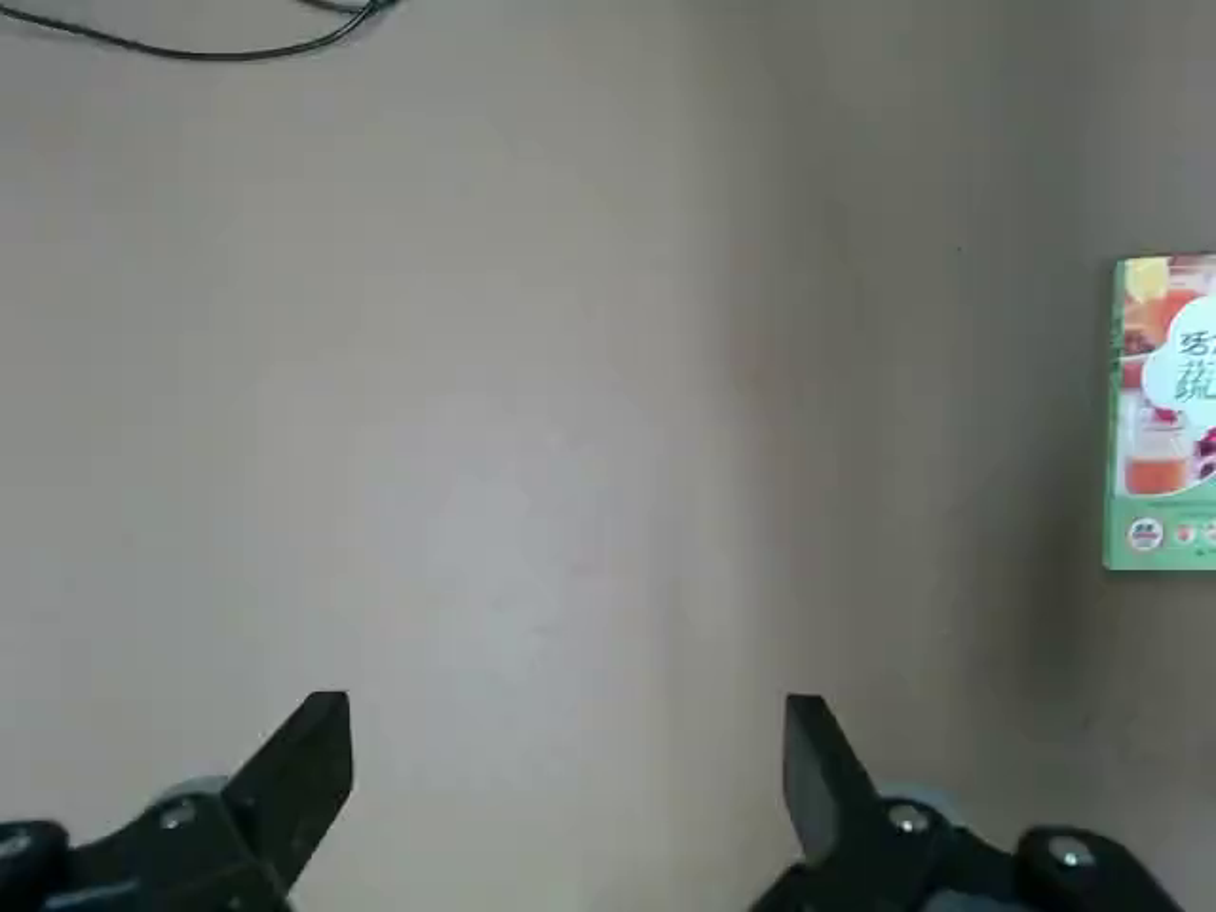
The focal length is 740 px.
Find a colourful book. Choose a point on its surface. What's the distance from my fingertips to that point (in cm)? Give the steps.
Where the fingertips would meet: pixel (572, 705), depth ≈ 15.6 cm
Colourful book: pixel (1163, 365), depth ≈ 55.3 cm
Ahead = object depth − fingertip depth = 55.3 − 15.6 = 39.7 cm
Right of the fingertips ≈ 42.7 cm
Down from the fingertips ≈ -12.7 cm
Distance = √(ahead² + right² + down²) = √(39.7² + 42.7² + (-12.7)²) = 59.7 cm
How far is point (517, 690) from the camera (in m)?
0.618
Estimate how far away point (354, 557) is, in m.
0.611
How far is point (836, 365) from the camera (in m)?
0.575
